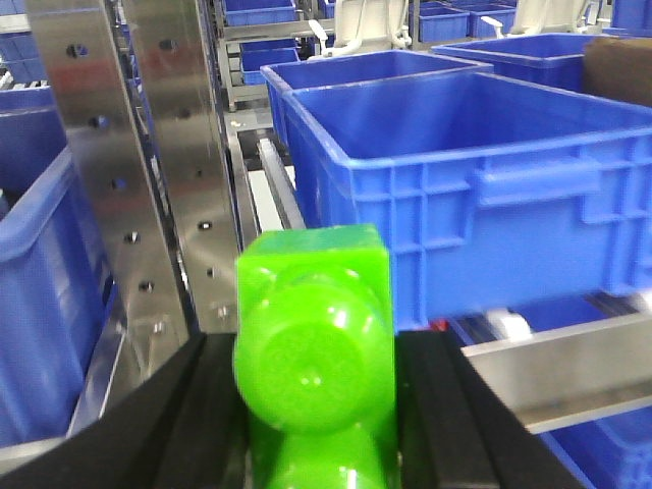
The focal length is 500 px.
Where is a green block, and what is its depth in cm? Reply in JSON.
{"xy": [313, 359], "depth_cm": 8.3}
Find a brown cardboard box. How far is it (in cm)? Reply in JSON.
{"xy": [616, 63], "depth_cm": 75.4}
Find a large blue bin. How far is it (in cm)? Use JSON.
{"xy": [53, 265], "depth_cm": 38.8}
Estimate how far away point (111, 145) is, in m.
0.379
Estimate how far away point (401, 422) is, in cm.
9.3
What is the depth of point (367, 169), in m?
0.391
